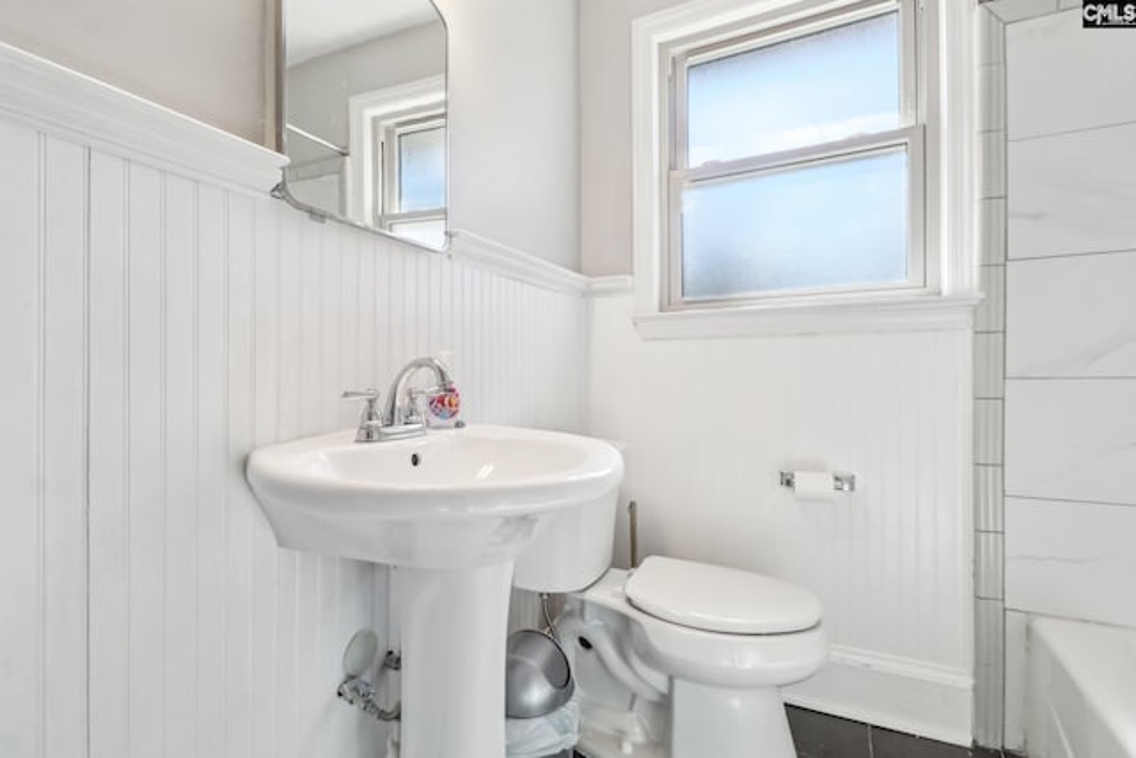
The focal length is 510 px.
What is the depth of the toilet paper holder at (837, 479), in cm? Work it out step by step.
Edges: (779, 478), (855, 483)
True size: about 20.4 cm
Apparent size = sqrt((855 - 779)^2 + (483 - 478)^2) = 76 px
Depth = focal length * true size / apparent size = 510 * 20.4 / 76 = 136.9 cm
